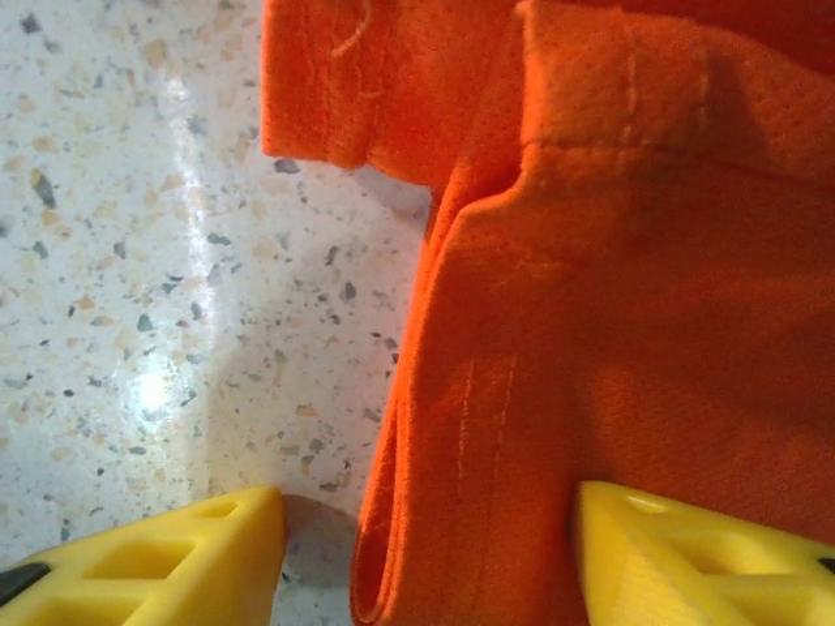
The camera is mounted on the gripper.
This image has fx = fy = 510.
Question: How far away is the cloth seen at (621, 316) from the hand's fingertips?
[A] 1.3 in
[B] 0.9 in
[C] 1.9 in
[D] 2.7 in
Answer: C

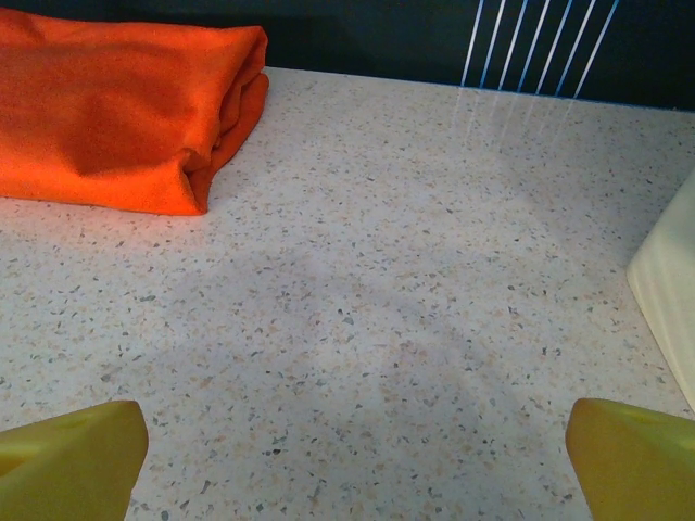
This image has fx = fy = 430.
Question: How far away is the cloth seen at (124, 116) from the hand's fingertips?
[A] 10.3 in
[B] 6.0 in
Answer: A

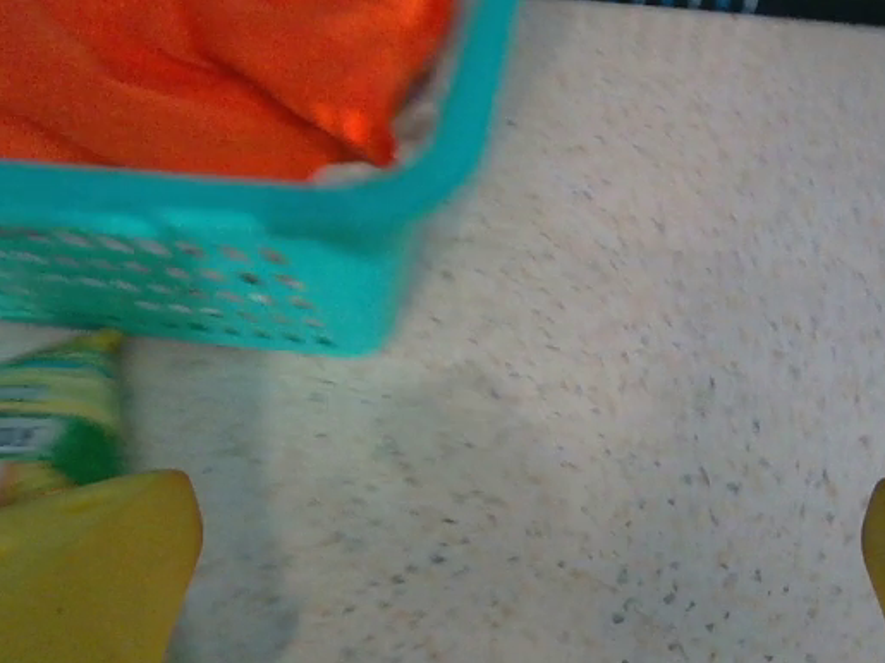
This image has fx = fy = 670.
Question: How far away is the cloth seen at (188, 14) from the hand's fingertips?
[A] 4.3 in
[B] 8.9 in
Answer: B

